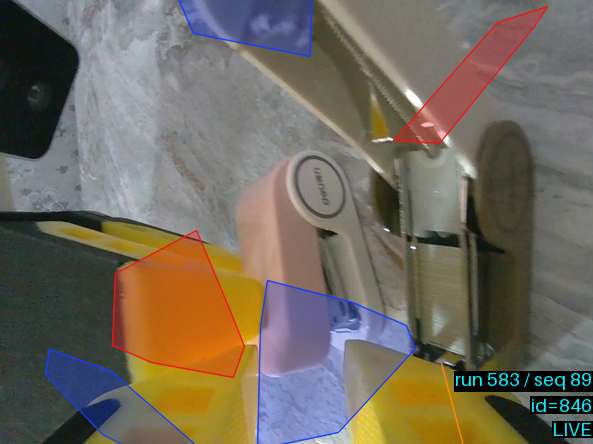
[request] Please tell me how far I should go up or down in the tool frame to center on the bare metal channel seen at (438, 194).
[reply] Up by 4.4 cm.
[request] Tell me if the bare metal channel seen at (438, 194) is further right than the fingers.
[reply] Yes.
